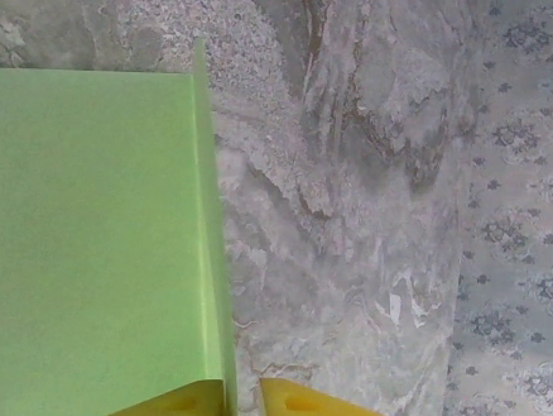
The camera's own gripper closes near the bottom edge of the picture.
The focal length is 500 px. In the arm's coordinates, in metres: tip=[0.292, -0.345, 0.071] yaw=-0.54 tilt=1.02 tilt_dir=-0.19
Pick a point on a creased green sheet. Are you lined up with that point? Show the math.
Creased green sheet: pixel (19, 272)
Spot straight below the gripper: (77, 349)
Gap right in the image ≈ -0.013 m
Gap up in the image ≈ 0.021 m
Image right, in the arm's axes = (cos(yaw), sin(yaw)) = (cos(-0.54), sin(-0.54)) = (0.858, -0.514)
Image up, in the arm's axes = (-sin(yaw), cos(yaw)) = (0.514, 0.858)
Move = gap right × image right + gap up × image up = -0.013 × (0.858, -0.514) + 0.021 × (0.514, 0.858) = (0.000, 0.025) m
Goal = tip + move = (0.292, -0.345) + (0.000, 0.025) = (0.292, -0.320) m
Distance to move = √(0.000² + 0.025²) = 0.025 m
Lined up (within 0.02 m)? 0.025 ≥ 0.02, so no
